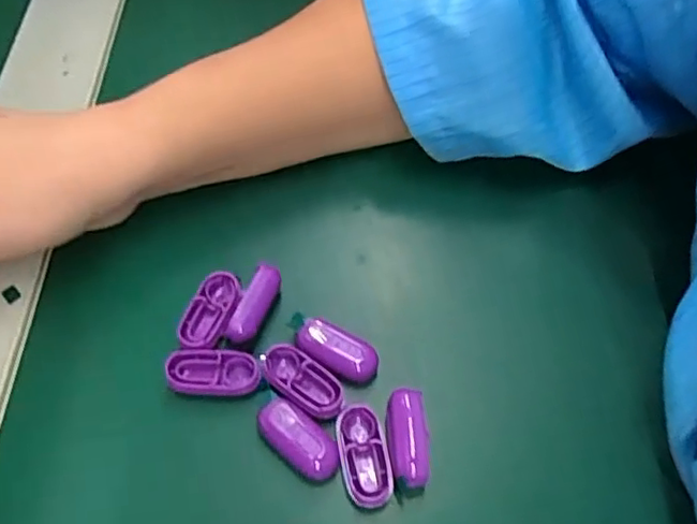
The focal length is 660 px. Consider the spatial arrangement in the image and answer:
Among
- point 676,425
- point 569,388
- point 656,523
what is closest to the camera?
point 676,425

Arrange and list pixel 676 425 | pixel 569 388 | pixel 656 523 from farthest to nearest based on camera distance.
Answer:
pixel 569 388 > pixel 656 523 > pixel 676 425

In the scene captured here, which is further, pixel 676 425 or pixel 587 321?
pixel 587 321

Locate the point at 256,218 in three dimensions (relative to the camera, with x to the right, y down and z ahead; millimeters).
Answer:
(-40, -19, 288)

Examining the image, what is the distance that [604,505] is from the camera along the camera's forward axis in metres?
0.271

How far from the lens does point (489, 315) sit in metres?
0.297

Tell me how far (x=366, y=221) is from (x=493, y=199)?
0.191ft

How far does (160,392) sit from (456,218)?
5.78 inches

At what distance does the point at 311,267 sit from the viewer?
29.4cm

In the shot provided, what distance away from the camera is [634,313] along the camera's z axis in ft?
0.931

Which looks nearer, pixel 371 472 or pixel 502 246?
pixel 371 472

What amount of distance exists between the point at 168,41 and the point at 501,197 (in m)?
0.224

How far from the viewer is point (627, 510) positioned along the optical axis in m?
0.268

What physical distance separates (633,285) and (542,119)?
0.083 m

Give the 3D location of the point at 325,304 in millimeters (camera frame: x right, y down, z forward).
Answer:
(-10, 19, 296)

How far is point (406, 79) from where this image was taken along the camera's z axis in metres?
0.265

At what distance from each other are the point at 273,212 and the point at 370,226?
0.043m

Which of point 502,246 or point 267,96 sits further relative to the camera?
point 502,246

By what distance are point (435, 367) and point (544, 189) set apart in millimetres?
93

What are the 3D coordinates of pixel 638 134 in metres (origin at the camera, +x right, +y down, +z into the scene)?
(0.119, -0.052, 0.271)

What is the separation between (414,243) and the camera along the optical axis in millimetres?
297

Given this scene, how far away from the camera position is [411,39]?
0.856 ft

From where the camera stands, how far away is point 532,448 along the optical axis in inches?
11.26
